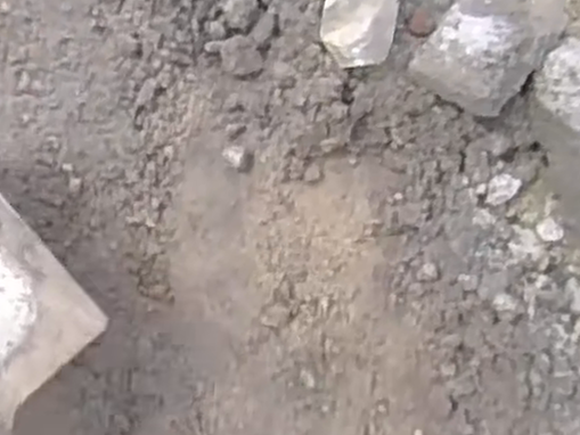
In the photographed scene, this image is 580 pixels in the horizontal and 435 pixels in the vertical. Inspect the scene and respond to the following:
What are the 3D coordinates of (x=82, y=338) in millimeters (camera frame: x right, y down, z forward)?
(-145, 85, 616)

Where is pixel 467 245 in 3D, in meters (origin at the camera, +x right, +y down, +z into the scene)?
(0.159, 0.025, 0.797)

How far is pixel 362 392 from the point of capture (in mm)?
822

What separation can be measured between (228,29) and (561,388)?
44.0 centimetres

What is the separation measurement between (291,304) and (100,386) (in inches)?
7.22

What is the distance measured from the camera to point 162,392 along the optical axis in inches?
30.41

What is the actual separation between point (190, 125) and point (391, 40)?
0.196 metres

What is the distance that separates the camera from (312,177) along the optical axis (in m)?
0.822

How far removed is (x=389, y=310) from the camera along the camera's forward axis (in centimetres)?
82.4

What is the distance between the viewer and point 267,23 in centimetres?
81.5

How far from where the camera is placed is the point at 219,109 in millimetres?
812

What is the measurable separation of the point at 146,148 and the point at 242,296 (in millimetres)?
160

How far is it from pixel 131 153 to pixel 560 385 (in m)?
0.435

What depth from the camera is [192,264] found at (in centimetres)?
80.0

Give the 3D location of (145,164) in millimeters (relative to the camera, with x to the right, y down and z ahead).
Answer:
(-131, -48, 794)

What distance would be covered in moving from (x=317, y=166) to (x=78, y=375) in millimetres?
284

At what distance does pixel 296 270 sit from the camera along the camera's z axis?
31.85 inches

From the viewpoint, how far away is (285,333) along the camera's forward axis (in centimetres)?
80.6
